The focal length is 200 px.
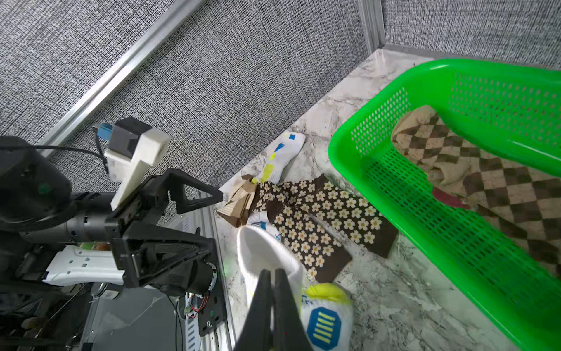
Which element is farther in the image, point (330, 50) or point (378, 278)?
point (330, 50)

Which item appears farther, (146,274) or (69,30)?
(69,30)

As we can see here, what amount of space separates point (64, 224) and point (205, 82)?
1.476 ft

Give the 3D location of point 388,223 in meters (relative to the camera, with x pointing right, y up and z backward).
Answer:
(0.203, -0.087, -0.345)

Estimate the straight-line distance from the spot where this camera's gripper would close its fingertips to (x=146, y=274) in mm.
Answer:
175

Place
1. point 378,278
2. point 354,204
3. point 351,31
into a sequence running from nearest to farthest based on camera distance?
1. point 378,278
2. point 354,204
3. point 351,31

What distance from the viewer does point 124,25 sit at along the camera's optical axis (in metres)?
0.444

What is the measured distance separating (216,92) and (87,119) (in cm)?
32.7

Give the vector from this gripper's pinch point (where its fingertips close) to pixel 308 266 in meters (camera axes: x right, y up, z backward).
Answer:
(0.068, -0.124, -0.287)

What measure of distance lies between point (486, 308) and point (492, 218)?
0.463 feet

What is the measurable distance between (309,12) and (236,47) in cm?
23.1

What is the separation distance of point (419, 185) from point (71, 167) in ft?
2.815

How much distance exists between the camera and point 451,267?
20.7 centimetres

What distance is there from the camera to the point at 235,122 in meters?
0.652

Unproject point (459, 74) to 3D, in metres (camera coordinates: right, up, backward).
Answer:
(0.317, 0.150, -0.331)

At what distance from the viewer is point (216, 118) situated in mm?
623

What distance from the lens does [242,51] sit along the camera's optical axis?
552 millimetres

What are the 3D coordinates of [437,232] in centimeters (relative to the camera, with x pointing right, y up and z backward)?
(25.4, -8.9, -30.3)

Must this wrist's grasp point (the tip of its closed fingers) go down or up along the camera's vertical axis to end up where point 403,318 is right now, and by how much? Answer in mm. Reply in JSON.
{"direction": "down", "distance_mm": 145}

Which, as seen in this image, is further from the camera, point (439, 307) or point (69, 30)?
point (69, 30)

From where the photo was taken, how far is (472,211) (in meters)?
0.285

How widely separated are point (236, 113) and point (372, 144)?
414 millimetres

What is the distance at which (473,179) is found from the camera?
0.916 feet

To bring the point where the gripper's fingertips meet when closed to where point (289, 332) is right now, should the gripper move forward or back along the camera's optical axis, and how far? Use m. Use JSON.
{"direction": "back", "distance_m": 0.034}

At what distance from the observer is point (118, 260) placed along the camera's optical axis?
199mm

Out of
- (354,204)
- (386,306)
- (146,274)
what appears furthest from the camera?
(354,204)

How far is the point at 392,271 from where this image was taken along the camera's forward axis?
311mm
